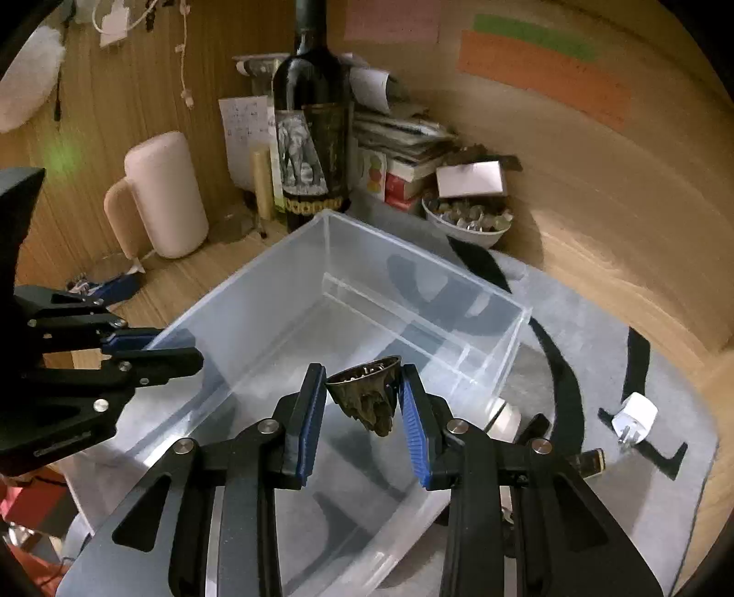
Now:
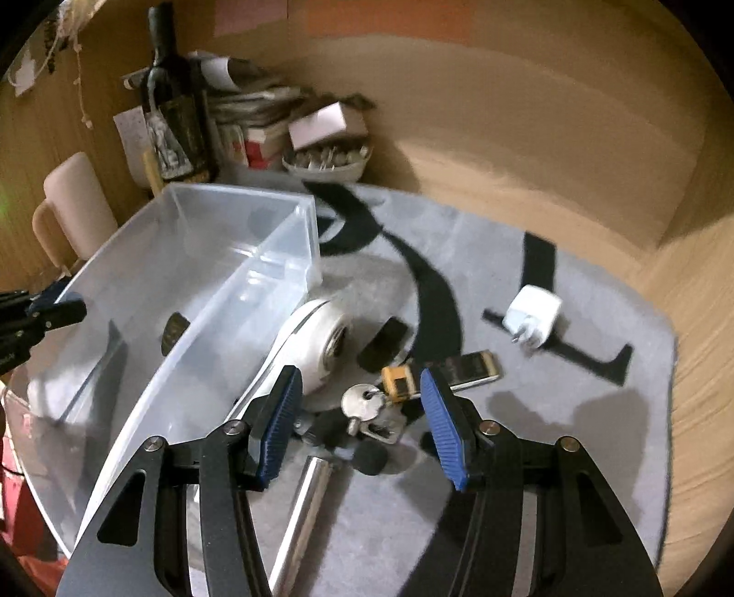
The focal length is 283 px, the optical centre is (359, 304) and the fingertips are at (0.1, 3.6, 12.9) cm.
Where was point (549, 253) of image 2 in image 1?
[646, 353]
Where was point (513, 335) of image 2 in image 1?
[619, 436]
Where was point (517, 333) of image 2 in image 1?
[622, 434]
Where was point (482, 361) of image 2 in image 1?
[598, 458]
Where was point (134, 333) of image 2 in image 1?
[247, 383]
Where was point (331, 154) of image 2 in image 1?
[482, 216]
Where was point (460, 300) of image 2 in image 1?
[584, 397]
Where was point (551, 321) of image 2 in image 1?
[650, 428]
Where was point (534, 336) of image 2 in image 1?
[634, 438]
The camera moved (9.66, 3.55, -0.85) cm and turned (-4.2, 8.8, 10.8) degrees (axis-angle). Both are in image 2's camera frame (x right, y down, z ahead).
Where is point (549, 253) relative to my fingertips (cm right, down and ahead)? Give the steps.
In image 1: (646, 353)
Lens distortion: too large to triangulate
Depth by eye ≈ 25.7 cm
Right of the camera ≈ 20.9 cm
Down from the camera ≈ -5.6 cm
Offset = (right, down, depth) − fingertips = (20.9, -5.6, 25.7) − (0.1, 3.6, 12.9) = (20.8, -9.2, 12.8) cm
Is that point where the fingertips would close? no
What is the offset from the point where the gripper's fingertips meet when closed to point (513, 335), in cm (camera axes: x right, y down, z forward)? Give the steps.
In image 1: (619, 436)
Lens distortion: too large to triangulate
Depth by eye ≈ 20.2 cm
Right of the camera ≈ 12.3 cm
Down from the camera ≈ 2.5 cm
Offset = (right, down, depth) − fingertips = (12.3, 2.5, 20.2) − (0.1, 3.6, 12.9) = (12.2, -1.1, 7.3) cm
Is that point where the fingertips would close? no
